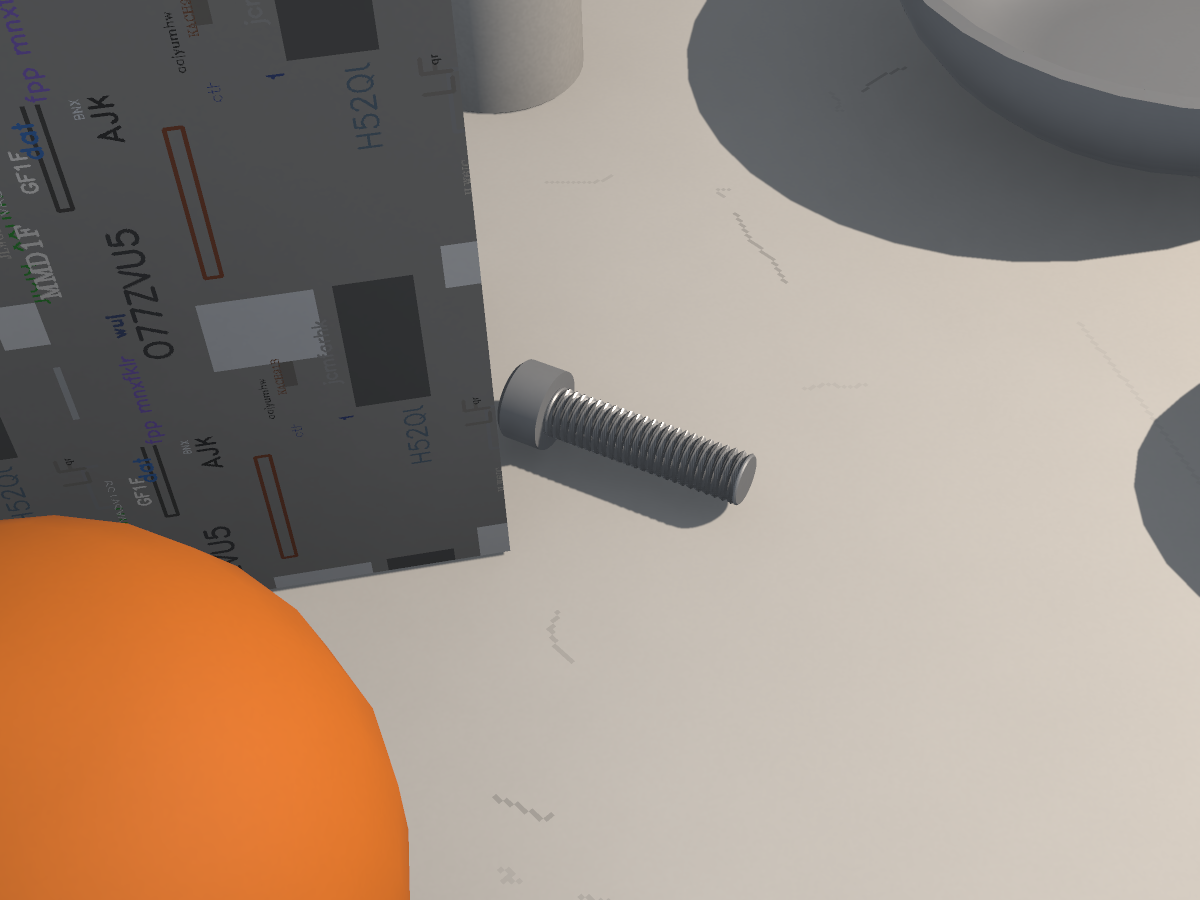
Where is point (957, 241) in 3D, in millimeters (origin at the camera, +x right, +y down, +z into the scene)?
(61, -35, 272)

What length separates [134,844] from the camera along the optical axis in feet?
0.424

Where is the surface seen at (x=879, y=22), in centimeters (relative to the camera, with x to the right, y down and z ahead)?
(5.5, -8.5, 31.6)

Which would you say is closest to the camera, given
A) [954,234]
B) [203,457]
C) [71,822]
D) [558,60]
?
[71,822]

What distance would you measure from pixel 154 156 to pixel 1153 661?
142mm

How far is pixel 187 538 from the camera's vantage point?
0.700ft

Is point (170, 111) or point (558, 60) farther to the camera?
point (558, 60)

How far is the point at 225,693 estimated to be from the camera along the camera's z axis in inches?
5.54

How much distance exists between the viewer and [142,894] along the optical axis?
0.421 ft

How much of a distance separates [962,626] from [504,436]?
0.074 meters

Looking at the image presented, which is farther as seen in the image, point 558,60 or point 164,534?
point 558,60

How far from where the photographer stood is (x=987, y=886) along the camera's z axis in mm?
192

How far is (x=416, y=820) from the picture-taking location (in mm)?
200

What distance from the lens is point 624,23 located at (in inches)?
12.54

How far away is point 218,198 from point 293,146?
0.011m

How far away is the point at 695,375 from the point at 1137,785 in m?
0.091

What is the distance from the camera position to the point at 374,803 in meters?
0.151
